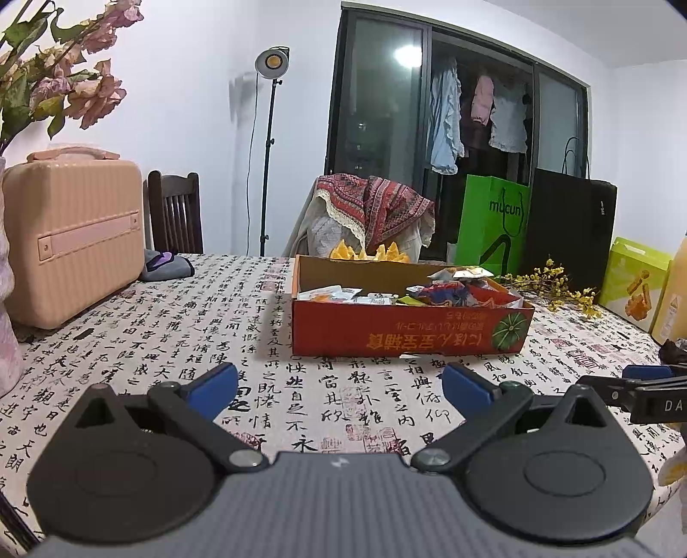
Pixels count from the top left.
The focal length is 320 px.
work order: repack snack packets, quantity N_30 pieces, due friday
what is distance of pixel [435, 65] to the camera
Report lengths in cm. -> 234
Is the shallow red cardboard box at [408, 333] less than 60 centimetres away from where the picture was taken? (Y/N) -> Y.
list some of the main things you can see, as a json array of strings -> ["pink case", "red box with packets", "dark chair", "lamp on a stand", "green bag", "hanging clothes", "pink flowers", "yellow flowers"]
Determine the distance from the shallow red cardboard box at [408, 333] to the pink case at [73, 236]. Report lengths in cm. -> 48
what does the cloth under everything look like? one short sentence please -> it's a white cloth covered in black written characters with some reddish stamp-like marks.
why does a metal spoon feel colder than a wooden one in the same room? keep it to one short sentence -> metal conducts heat away from your hand faster than wood does.
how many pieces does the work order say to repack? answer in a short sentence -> the work order says to repack N_30 pieces.
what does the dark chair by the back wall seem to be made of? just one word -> wood
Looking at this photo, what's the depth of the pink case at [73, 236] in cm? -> 34
